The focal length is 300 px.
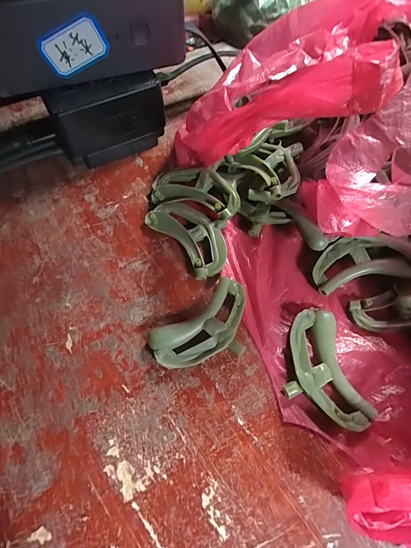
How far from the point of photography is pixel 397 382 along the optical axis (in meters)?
0.17

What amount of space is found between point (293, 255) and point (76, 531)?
0.19 meters

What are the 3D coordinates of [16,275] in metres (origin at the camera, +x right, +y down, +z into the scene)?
(-0.122, 0.001, 0.194)

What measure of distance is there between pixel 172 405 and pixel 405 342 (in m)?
0.14

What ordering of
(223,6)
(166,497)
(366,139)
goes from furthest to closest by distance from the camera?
(223,6) → (366,139) → (166,497)

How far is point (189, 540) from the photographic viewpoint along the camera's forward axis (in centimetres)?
13.8

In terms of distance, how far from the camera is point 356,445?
0.15 m

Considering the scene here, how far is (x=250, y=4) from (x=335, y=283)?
27.8 centimetres

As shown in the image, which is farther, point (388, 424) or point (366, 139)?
point (366, 139)

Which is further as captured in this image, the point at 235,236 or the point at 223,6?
the point at 223,6

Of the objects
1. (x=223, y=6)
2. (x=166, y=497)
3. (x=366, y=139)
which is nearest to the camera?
(x=166, y=497)

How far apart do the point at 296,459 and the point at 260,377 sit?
0.04 metres

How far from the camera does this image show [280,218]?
0.20 meters

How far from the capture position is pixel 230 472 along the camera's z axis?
150 millimetres

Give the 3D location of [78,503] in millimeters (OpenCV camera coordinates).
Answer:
(-61, 110, 143)

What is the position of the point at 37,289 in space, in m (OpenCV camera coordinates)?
(-0.106, 0.010, 0.190)

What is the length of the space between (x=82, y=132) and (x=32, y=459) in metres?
0.20

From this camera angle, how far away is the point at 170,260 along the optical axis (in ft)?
0.66

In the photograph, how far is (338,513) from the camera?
0.470 feet

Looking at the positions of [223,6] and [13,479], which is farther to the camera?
[223,6]

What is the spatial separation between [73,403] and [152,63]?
0.22 m

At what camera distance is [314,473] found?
15.0 cm

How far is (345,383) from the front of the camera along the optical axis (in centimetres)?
16.1
